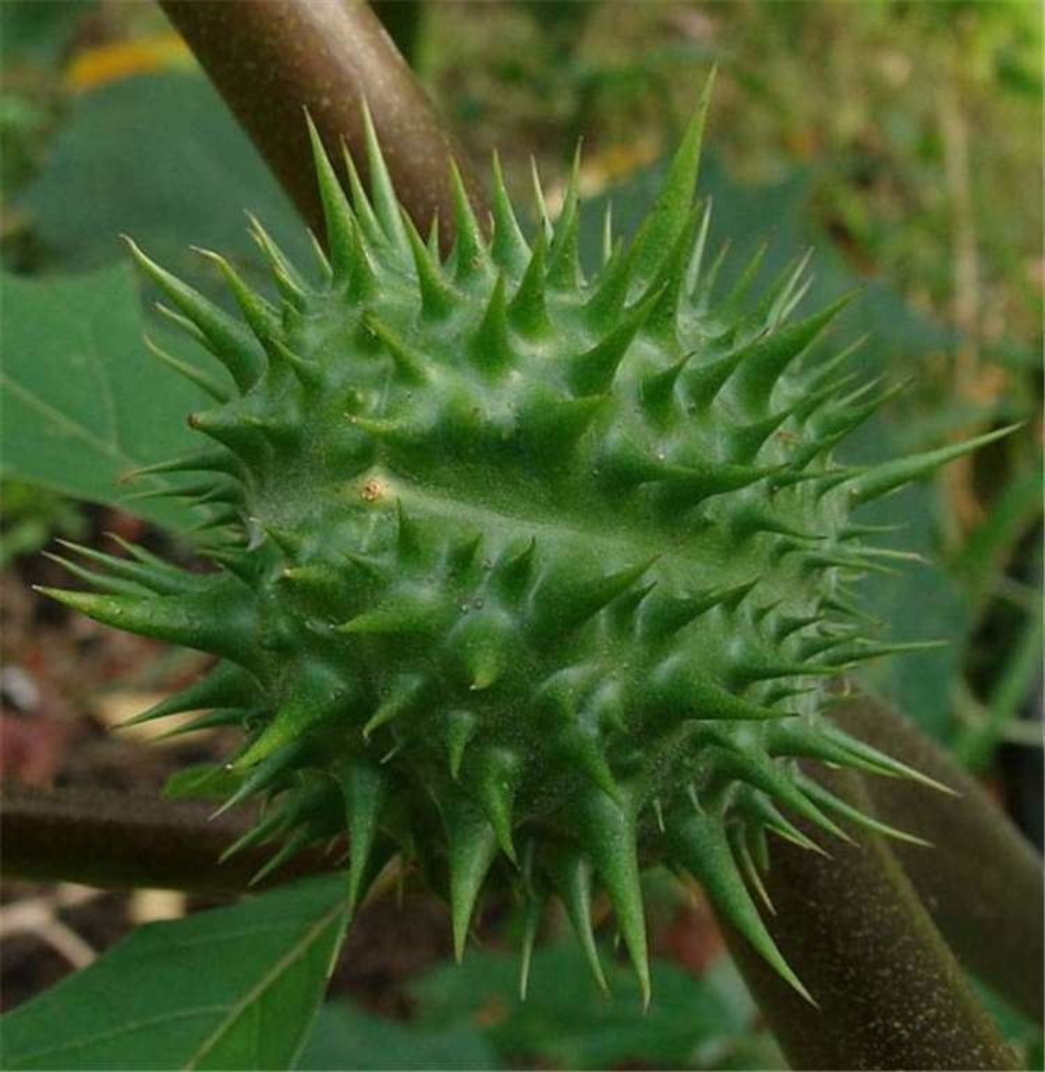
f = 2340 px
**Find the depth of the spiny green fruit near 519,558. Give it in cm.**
13.9 cm

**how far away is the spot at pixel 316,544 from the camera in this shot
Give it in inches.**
5.6 in

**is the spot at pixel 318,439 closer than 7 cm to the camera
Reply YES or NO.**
NO

